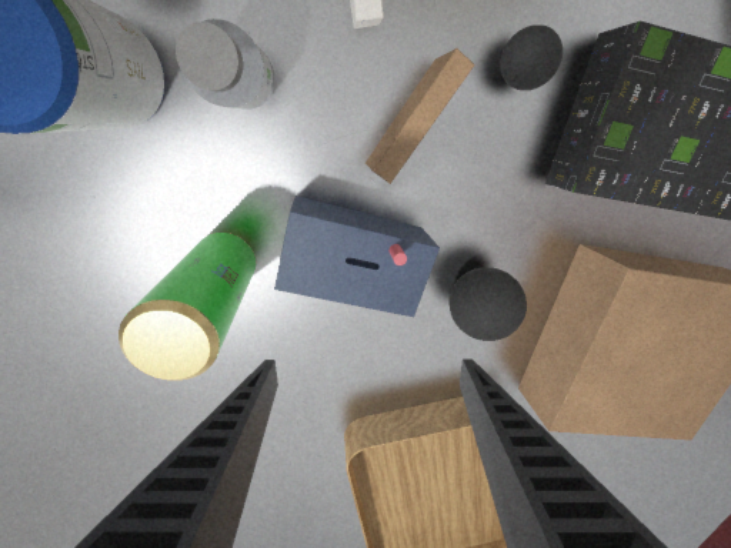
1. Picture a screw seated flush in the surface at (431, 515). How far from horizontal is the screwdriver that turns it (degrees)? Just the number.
90
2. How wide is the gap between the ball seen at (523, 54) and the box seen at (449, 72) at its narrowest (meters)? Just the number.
0.033
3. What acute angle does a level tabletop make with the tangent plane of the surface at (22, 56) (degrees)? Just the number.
0
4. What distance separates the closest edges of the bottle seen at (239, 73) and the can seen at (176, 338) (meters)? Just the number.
0.099
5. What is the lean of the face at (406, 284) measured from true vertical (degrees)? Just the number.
90
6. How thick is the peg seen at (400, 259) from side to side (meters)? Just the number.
0.009
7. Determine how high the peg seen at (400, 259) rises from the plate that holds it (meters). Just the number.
0.020
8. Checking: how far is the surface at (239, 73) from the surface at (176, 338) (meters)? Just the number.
0.146
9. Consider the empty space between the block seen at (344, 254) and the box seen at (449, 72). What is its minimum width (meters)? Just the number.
0.035
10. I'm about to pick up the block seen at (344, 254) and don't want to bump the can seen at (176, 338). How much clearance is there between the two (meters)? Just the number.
0.022
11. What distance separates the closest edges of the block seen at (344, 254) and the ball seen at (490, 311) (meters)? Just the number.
0.038
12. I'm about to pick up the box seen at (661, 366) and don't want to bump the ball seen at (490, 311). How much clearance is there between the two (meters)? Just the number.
0.059
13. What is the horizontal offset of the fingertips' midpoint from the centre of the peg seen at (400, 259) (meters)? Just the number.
0.037
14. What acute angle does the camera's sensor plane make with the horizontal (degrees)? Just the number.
24
